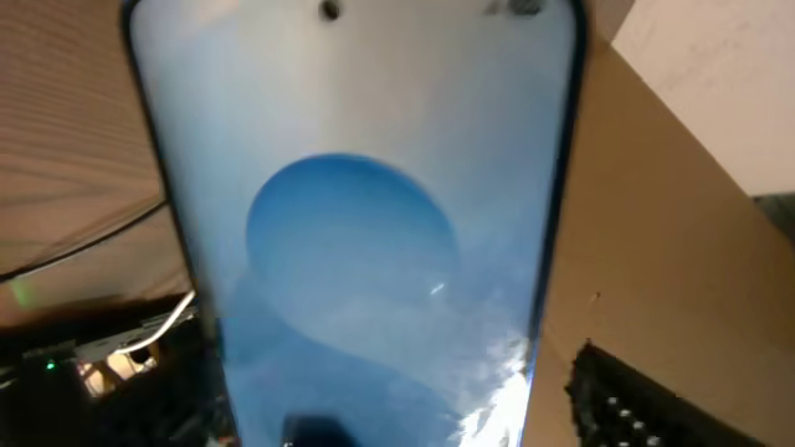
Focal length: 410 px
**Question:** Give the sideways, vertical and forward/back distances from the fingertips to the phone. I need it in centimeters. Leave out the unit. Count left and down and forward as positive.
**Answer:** (0.5, -5.9, -0.5)

